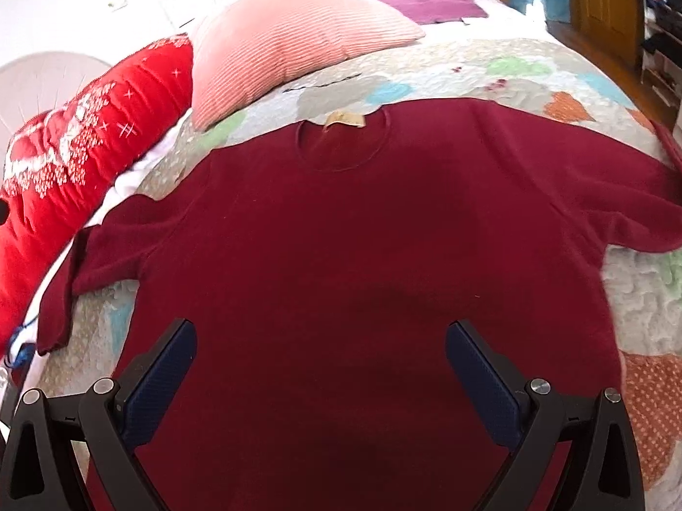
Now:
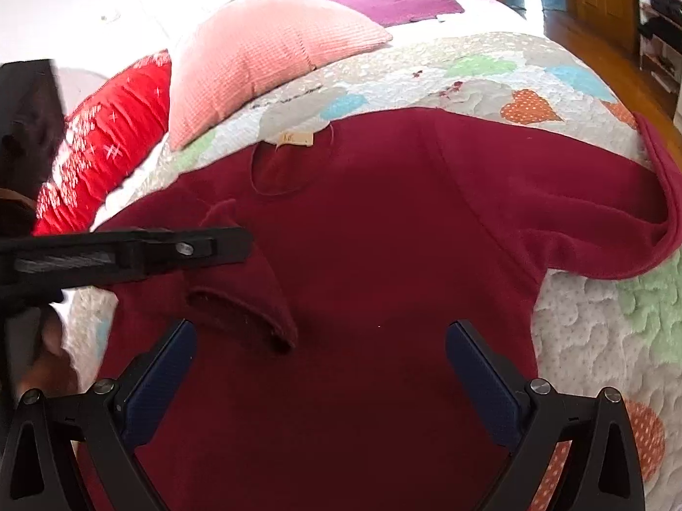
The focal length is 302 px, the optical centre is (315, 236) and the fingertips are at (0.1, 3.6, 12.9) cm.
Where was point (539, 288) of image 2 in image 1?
[603, 260]
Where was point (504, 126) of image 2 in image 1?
[552, 121]
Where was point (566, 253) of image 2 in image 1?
[623, 231]
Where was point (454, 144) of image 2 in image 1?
[512, 133]
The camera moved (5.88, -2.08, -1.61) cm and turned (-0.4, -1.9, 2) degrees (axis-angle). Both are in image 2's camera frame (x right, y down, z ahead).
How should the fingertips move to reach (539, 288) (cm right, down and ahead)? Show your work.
Same point in image 1: (603, 260)
Lens distortion: too large to triangulate
Depth by eye ≈ 13.0 cm
Right of the camera ≈ 12.3 cm
Down from the camera ≈ 2.8 cm
Offset = (right, down, depth) - fingertips = (12.3, 2.8, 13.0) - (0.1, 3.6, 12.9) = (12.2, -0.8, 0.1) cm
Would the fingertips close on that exact spot? no
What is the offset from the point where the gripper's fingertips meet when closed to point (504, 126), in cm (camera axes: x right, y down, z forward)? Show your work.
Same point in image 1: (552, 121)
Lens distortion: too large to triangulate
Depth by eye ≈ 20.4 cm
Right of the camera ≈ 15.9 cm
Down from the camera ≈ -9.3 cm
Offset = (right, down, depth) - fingertips = (15.9, -9.3, 20.4) - (0.1, 3.6, 12.9) = (15.8, -12.9, 7.5) cm
Would the fingertips close on that exact spot? no
